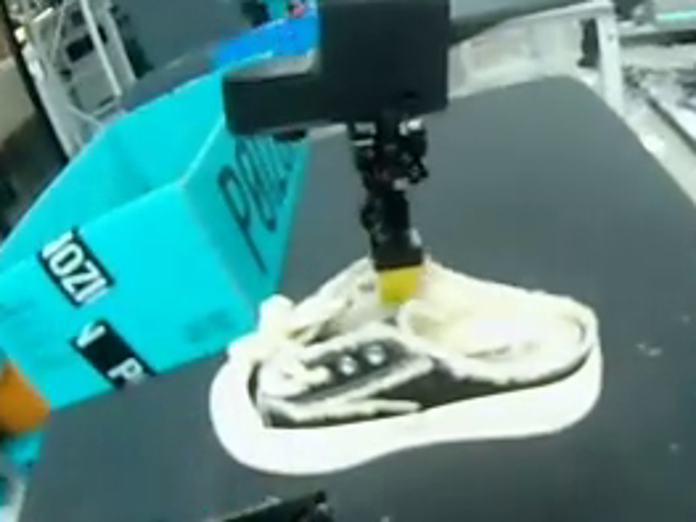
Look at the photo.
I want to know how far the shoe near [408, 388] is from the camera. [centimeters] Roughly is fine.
The shoe near [408, 388] sits about 30 centimeters away.

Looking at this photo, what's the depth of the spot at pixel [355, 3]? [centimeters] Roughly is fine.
24 centimeters from the camera.

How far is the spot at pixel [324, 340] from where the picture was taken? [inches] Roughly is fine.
Close to 13 inches.

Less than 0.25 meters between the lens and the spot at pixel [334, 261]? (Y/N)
N

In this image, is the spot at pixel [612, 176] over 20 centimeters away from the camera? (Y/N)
Y

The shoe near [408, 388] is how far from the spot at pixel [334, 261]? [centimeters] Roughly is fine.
I'd say 25 centimeters.

